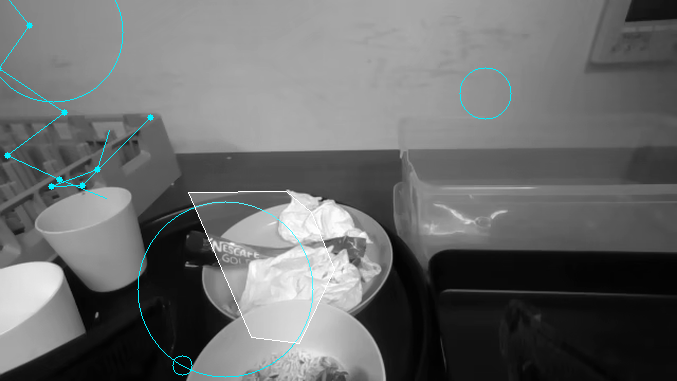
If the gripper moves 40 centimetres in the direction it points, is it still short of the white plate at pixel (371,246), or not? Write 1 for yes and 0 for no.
0
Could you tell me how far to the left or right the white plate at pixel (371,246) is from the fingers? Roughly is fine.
right 4 centimetres
